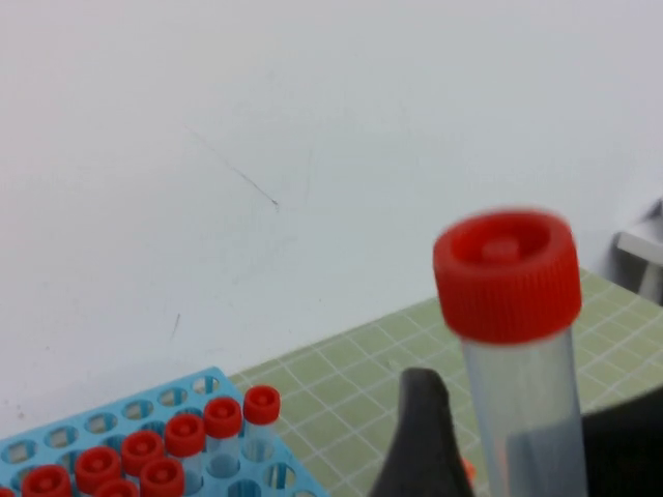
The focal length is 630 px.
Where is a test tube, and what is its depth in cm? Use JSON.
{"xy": [184, 430], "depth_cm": 46.0}
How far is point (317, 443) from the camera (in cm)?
60.5
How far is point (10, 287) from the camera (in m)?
0.49
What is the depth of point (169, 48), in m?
0.49
